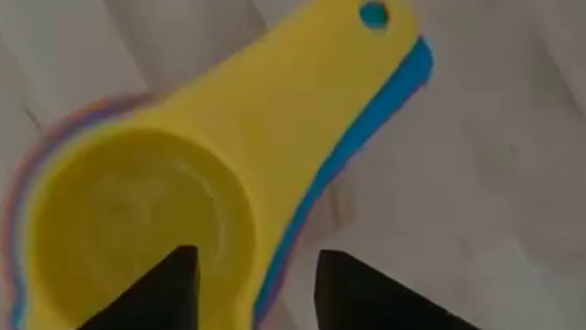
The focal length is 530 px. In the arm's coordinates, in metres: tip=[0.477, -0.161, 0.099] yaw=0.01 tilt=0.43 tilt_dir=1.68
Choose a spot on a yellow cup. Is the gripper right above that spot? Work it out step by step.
Yellow cup: pixel (179, 210)
Going straight down, the gripper lands at: (261, 261)
Offset right in the image ≈ -0.024 m
Offset up in the image ≈ 0.013 m
Image right, in the arm's axes = (cos(yaw), sin(yaw)) = (cos(0.01), sin(0.01)) = (1.000, 0.010)
Image up, in the arm's axes = (-sin(yaw), cos(yaw)) = (-0.010, 1.000)
Move = offset right × image right + offset up × image up = -0.024 × (1.000, 0.010) + 0.013 × (-0.010, 1.000) = (-0.024, 0.013) m
New position = tip + move = (0.477, -0.161) + (-0.024, 0.013) = (0.453, -0.148) m
Distance to move = √((-0.024)² + 0.013²) = 0.027 m
Lined up (within 0.02 m)? 0.027 ≥ 0.02, so no
